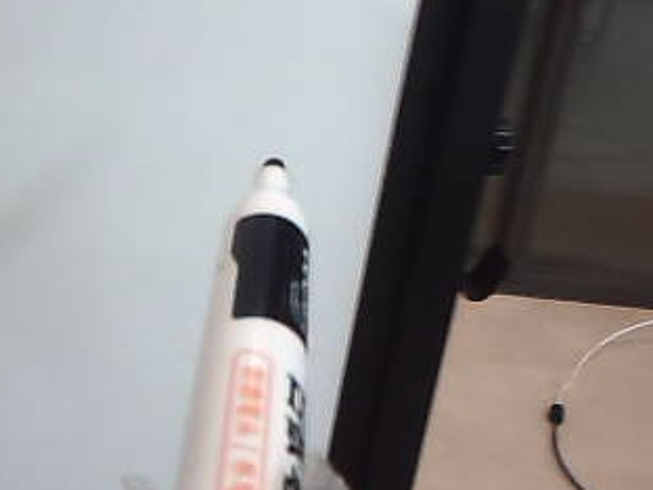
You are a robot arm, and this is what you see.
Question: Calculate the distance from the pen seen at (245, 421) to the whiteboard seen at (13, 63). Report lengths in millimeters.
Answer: 270

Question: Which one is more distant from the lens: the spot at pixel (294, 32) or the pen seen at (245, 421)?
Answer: spot at pixel (294, 32)

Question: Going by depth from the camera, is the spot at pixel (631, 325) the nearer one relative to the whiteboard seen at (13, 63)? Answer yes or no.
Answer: no

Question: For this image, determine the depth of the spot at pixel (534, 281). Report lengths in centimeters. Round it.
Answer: 232

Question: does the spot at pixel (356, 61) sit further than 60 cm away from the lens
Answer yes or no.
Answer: no

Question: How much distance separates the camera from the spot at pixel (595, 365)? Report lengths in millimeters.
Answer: 2074

